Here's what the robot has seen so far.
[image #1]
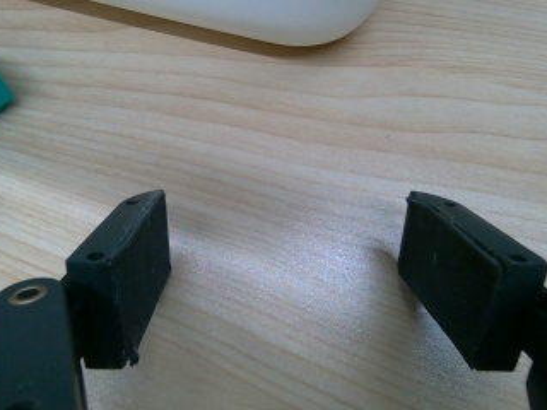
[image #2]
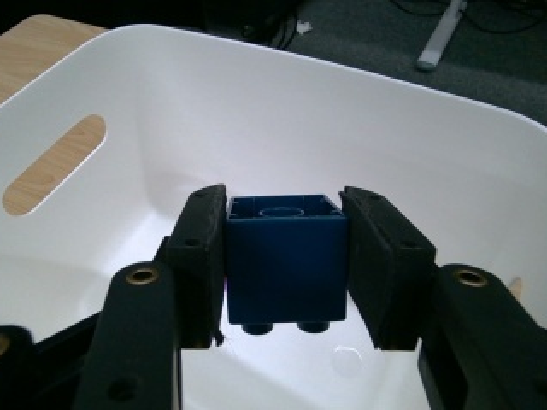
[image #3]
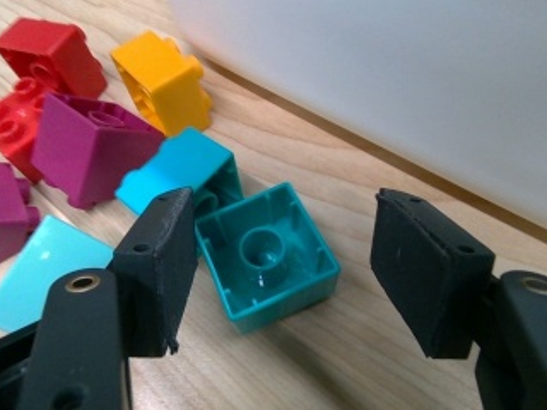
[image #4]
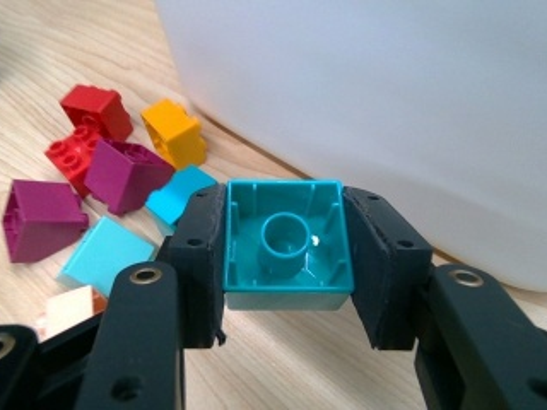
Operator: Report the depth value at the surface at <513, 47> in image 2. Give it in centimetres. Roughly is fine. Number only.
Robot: 155
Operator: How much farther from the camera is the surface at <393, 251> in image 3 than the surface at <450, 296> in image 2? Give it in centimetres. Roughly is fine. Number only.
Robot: 2
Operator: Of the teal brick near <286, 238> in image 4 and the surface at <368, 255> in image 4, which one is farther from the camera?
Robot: teal brick near <286, 238> in image 4
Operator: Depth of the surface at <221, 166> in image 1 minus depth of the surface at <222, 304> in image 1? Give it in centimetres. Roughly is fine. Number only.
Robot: 2
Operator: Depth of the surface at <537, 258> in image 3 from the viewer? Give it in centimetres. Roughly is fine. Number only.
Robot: 12
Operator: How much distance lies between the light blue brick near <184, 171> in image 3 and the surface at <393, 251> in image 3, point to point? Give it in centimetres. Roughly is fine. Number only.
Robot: 6
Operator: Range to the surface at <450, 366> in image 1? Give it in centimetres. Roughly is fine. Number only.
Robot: 9
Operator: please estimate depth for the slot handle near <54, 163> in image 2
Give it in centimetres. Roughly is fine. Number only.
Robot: 37
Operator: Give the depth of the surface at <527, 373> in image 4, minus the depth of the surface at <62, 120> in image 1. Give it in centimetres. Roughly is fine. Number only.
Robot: -8
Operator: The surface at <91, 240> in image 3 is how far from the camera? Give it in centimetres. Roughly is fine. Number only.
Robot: 11
